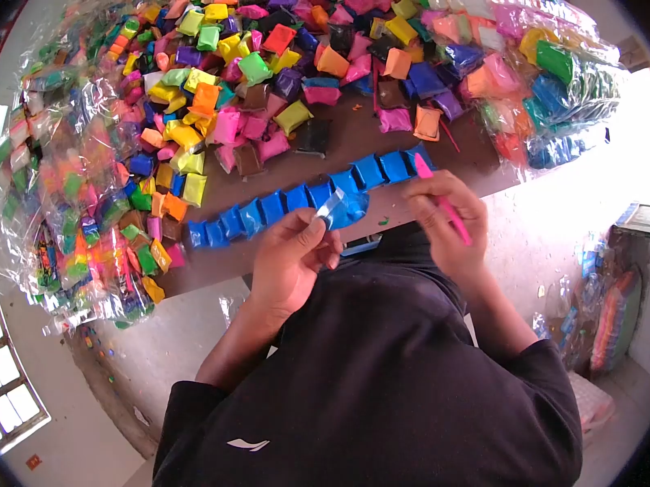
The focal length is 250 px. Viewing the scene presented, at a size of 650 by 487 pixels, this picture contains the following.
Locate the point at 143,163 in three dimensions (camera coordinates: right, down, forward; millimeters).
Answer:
(-385, -171, 410)

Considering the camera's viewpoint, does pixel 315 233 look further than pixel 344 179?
No

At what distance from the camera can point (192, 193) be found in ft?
1.445

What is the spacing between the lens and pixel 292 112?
0.389 m

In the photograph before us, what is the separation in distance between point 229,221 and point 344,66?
0.346 meters

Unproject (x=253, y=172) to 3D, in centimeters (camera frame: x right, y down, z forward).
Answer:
(-12.5, -12.5, 41.4)

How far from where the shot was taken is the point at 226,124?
0.379 m

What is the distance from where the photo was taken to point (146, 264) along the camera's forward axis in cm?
46.1

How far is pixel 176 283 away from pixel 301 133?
41.9cm

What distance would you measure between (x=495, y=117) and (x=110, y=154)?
753 mm

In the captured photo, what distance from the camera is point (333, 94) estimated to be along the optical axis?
0.358 metres

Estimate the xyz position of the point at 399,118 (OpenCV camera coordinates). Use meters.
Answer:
(0.126, -0.208, 0.365)

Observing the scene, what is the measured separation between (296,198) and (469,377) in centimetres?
35.3

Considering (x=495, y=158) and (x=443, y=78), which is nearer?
(x=443, y=78)

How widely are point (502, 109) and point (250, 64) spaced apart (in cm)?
42.8

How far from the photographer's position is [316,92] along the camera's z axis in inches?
13.94

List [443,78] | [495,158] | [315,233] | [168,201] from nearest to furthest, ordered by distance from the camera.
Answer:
1. [315,233]
2. [443,78]
3. [495,158]
4. [168,201]

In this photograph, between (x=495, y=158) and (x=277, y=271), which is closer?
(x=277, y=271)

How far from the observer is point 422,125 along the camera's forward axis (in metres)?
0.366

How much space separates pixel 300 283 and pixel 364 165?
0.216m

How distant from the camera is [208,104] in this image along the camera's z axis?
366 millimetres

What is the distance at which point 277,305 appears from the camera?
285 mm

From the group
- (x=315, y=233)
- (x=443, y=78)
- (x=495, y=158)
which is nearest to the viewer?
(x=315, y=233)
